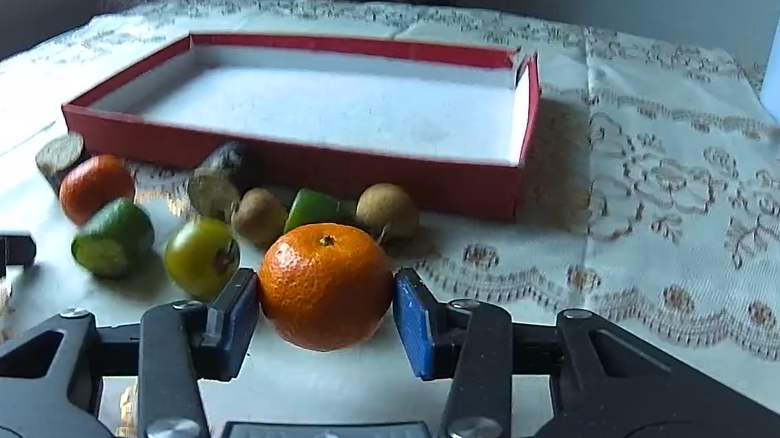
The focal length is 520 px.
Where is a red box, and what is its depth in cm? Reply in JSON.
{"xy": [339, 117], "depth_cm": 37.7}
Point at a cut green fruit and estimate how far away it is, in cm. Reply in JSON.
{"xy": [118, 234], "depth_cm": 22.7}
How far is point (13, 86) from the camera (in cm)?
49.8
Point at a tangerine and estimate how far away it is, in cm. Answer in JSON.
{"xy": [328, 284], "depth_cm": 12.3}
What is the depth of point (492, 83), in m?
0.407
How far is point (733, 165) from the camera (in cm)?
29.3
